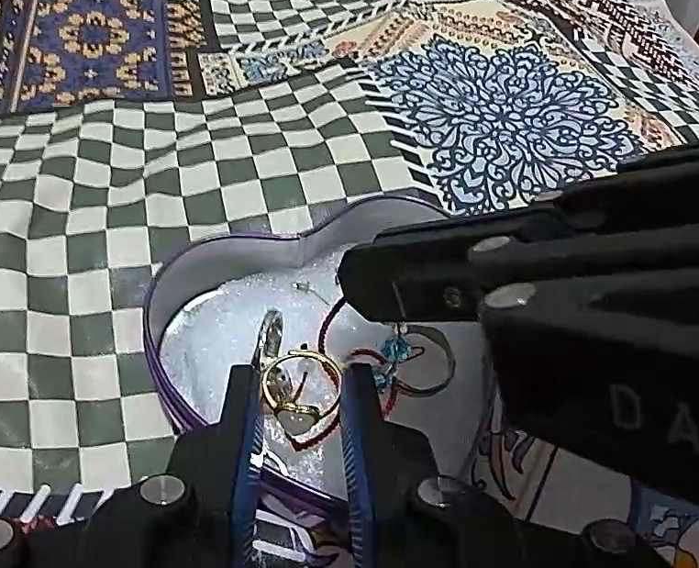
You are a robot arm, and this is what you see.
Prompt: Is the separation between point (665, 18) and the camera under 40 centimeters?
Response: no

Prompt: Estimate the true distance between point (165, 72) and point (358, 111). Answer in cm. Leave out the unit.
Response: 12.2

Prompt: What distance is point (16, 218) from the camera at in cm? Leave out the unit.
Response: 17.2

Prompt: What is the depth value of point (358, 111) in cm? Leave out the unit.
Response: 23.7

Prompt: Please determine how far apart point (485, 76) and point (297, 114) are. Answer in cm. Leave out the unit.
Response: 10.4

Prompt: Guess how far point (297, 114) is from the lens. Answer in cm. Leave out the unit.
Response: 24.8

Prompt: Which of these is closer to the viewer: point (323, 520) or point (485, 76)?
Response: point (323, 520)

